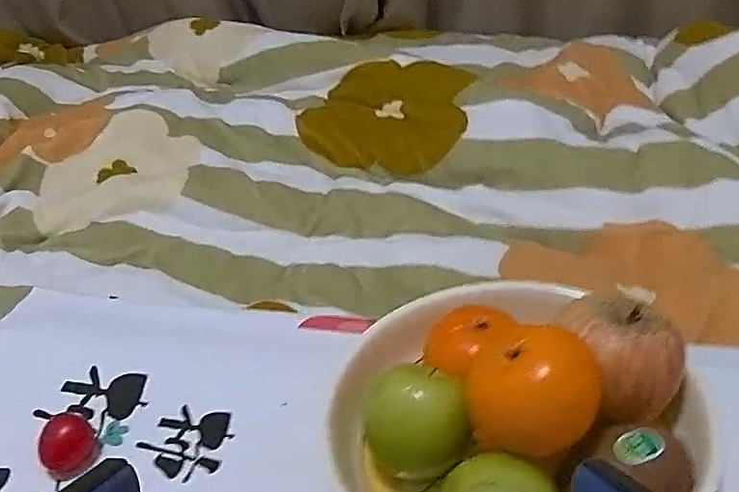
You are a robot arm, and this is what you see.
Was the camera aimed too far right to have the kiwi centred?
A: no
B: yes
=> A
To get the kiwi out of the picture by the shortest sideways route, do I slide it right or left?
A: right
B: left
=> A
